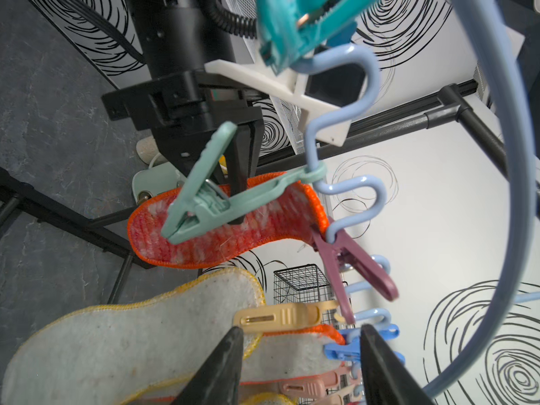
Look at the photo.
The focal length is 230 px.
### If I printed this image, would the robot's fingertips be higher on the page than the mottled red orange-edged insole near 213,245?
No.

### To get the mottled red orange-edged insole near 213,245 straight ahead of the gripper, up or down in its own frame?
Move the gripper down.

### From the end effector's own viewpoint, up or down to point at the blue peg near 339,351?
Down, toward the blue peg near 339,351.

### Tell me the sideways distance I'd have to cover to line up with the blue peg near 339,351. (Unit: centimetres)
That's 2.6cm right.

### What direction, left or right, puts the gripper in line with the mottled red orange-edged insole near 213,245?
My answer: left.

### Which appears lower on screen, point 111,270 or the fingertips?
In the frame, the fingertips appear lower than point 111,270.

